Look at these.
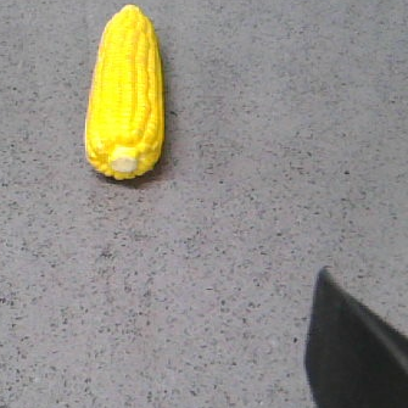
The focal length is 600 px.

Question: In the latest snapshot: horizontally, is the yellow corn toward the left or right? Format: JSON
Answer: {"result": "left"}

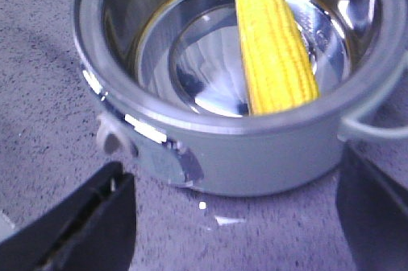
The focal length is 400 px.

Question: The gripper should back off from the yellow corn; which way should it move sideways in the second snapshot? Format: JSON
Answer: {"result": "left"}

